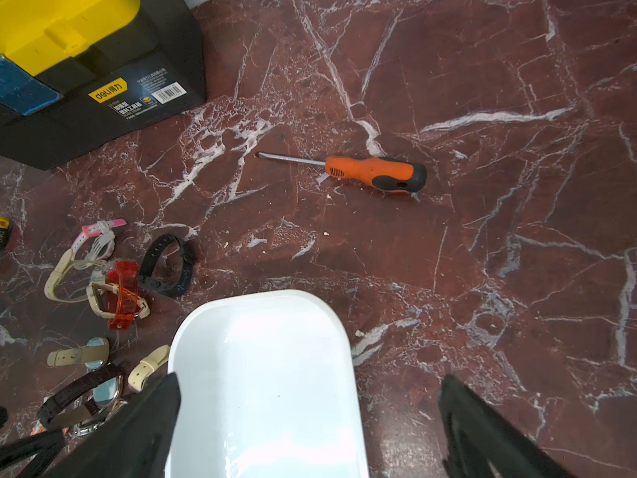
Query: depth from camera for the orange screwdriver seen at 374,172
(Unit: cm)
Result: It's about 26.9cm away.
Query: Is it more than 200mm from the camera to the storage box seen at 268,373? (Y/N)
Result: Y
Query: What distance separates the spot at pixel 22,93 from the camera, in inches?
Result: 11.2in, roughly.
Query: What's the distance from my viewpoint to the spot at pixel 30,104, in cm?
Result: 30.1cm from the camera.
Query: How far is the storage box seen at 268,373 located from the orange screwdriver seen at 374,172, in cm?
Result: It comes to 21.6cm.
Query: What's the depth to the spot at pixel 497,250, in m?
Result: Looks like 0.254m.
